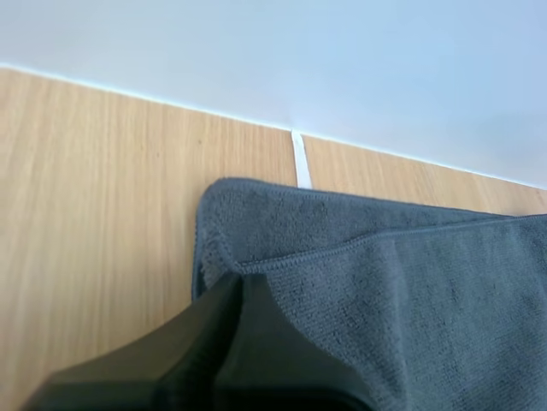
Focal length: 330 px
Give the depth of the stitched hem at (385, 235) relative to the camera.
21.1 centimeters
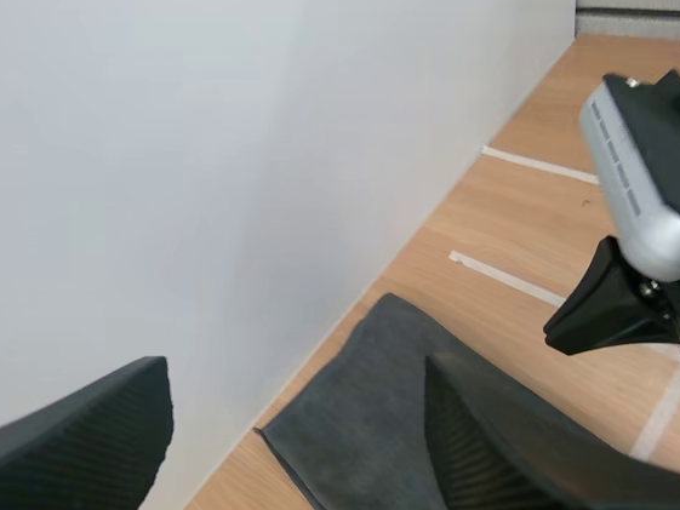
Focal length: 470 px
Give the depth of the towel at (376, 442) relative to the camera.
46.6 centimeters
